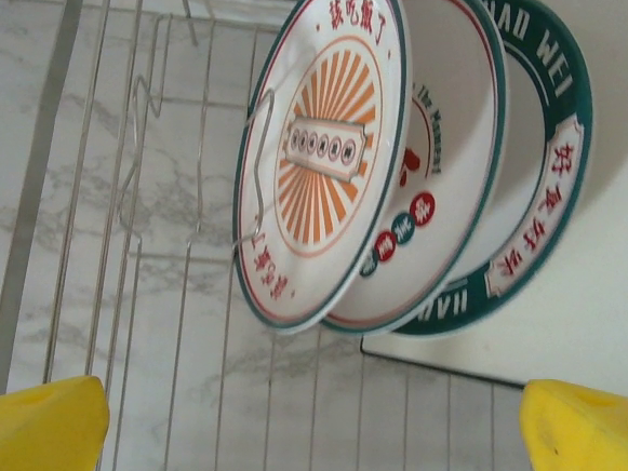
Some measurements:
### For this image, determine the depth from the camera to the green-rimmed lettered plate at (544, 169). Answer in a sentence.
The depth is 0.175 m.

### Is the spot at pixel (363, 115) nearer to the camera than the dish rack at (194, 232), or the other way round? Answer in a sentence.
That would be the spot at pixel (363, 115).

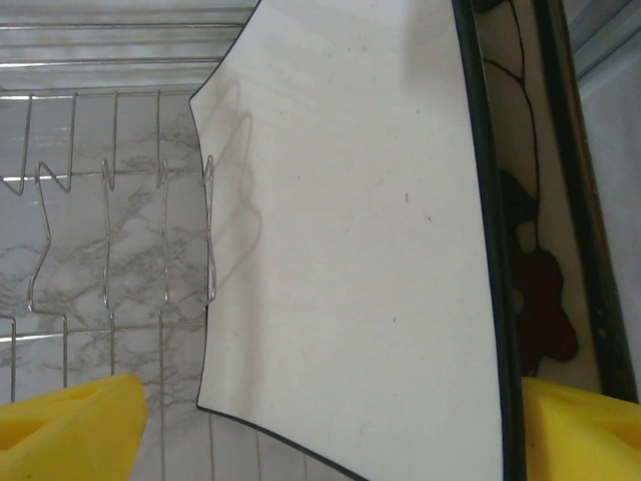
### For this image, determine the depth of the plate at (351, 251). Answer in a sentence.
The depth is 0.137 m.

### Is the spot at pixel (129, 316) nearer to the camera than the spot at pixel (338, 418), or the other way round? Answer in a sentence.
That would be the spot at pixel (338, 418).

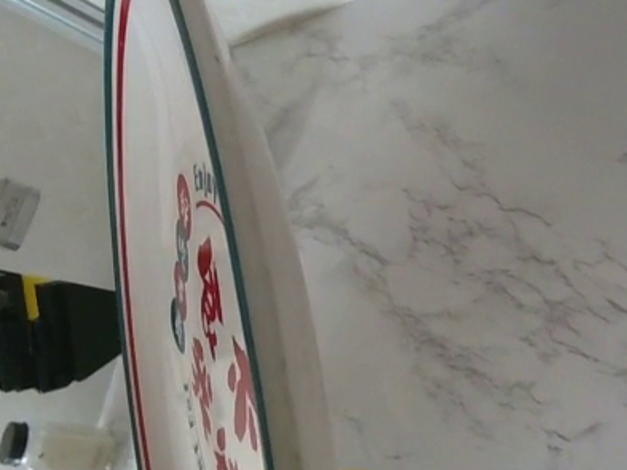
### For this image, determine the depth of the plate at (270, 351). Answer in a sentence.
The depth is 0.063 m.

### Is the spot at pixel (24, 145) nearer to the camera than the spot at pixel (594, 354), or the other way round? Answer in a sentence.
That would be the spot at pixel (594, 354).

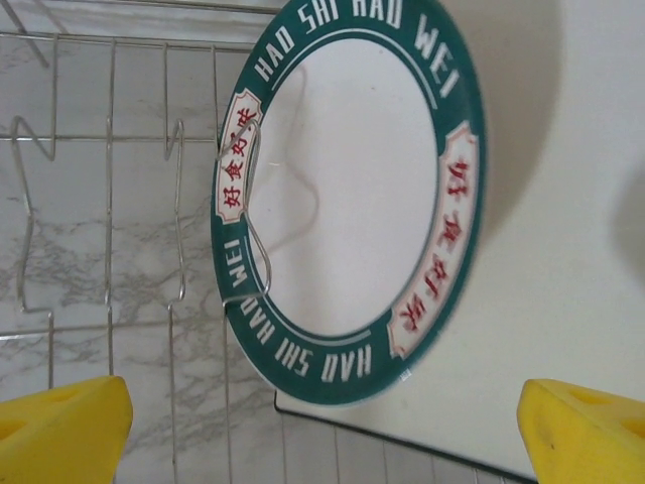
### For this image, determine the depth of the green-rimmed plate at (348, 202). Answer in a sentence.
The depth is 0.170 m.

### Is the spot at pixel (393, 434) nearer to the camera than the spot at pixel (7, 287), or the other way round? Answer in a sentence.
That would be the spot at pixel (393, 434).

